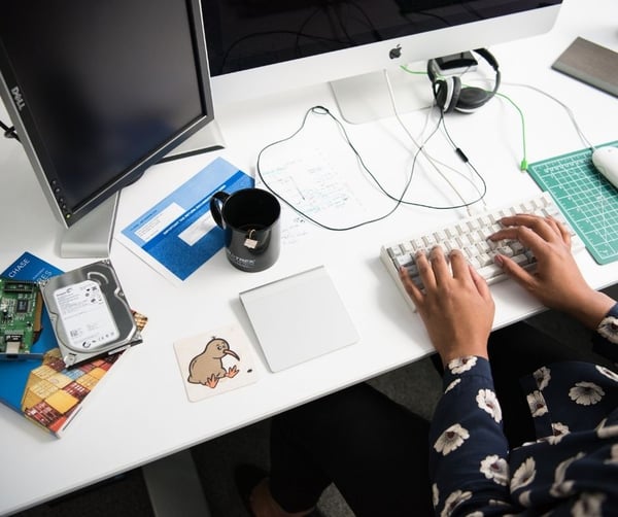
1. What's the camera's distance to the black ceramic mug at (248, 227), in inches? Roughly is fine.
From the viewpoint of this photo, the black ceramic mug at (248, 227) is 43 in away.
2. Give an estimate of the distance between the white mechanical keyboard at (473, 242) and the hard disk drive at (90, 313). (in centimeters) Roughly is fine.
The white mechanical keyboard at (473, 242) and the hard disk drive at (90, 313) sit about 53 cm from each other.
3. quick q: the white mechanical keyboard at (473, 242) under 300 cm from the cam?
Yes
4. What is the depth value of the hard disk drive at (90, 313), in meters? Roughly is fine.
Seen from the camera, the hard disk drive at (90, 313) lies at a depth of 1.01 m.
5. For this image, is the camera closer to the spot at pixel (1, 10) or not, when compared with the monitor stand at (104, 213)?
Yes
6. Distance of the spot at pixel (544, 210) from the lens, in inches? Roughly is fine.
From the viewpoint of this photo, the spot at pixel (544, 210) is 46 in away.
